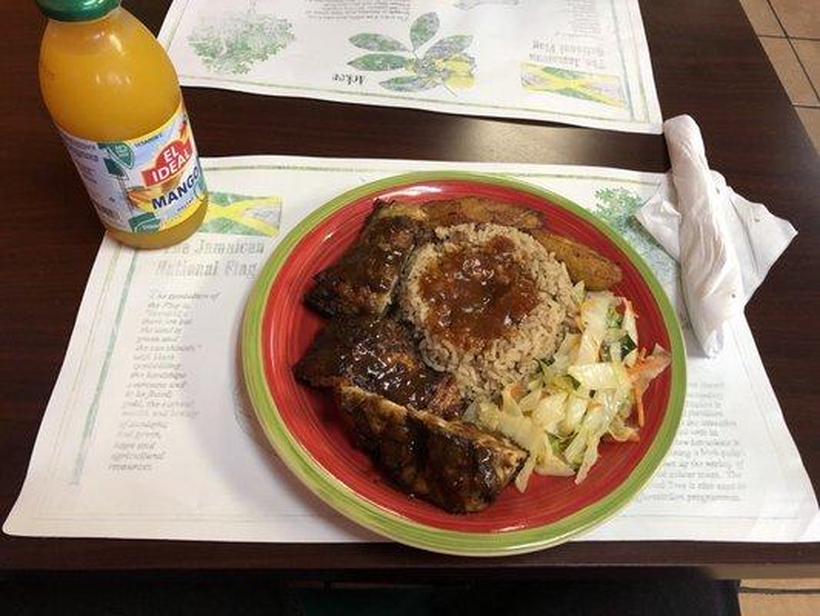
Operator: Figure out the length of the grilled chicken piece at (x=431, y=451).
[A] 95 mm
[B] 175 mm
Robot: A
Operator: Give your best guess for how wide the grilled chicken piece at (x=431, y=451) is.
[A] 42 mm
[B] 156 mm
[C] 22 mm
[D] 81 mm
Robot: A
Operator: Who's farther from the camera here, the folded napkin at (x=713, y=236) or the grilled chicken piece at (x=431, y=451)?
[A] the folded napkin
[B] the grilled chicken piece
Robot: A
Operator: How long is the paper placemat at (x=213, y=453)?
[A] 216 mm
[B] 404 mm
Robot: B
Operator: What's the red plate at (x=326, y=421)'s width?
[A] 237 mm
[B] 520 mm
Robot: A
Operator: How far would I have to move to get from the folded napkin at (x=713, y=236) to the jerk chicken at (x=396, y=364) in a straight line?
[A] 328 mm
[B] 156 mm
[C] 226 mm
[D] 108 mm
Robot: C
